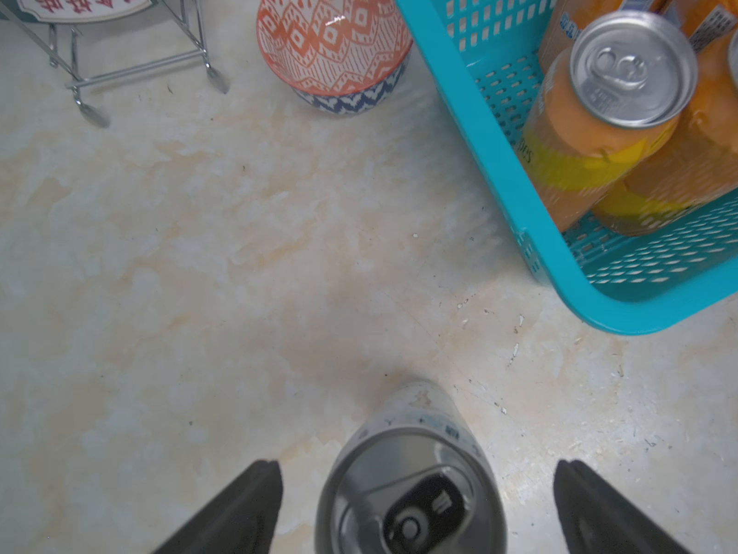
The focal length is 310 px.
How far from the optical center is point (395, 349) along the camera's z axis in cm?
23.1

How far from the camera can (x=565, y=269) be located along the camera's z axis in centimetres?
12.6

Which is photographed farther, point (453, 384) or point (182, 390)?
point (182, 390)

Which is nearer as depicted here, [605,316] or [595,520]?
[595,520]

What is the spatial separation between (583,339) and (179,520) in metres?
0.318

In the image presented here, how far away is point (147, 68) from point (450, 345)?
349 millimetres

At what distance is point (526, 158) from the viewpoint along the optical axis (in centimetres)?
17.4

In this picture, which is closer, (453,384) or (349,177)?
(453,384)

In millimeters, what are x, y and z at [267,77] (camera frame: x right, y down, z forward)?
(-86, -164, 295)

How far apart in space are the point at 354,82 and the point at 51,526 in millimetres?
390

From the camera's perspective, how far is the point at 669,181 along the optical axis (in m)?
0.154

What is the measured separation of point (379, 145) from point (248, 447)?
9.57 inches

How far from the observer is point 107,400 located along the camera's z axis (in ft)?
0.853

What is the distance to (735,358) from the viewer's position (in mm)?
190

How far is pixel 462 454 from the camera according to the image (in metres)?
0.086

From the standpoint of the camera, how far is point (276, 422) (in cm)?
23.5

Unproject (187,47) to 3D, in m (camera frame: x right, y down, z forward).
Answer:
(-0.160, -0.194, 0.313)
